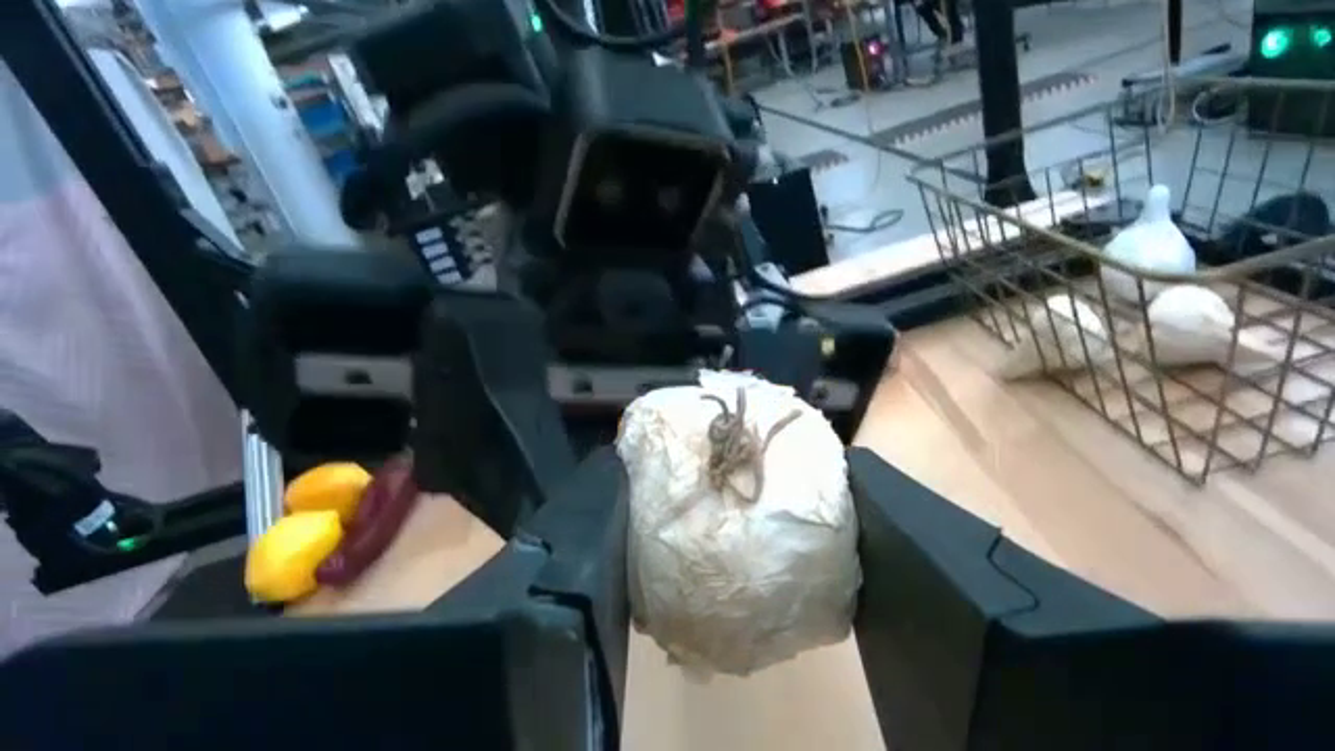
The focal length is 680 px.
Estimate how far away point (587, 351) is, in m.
0.193
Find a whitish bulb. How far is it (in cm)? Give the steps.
Pixel: (1050, 351)
Opposite edges: (1046, 301), (1057, 371)
Span in the image = sqrt((1057 - 1046)^2 + (371 - 301)^2) = 71 px
Real span: about 4.5 cm
Depth = focal length * real span / span in the image = 680 * 4.5 / 71 = 43.1 cm
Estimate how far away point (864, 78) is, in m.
5.105
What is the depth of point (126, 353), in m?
2.408
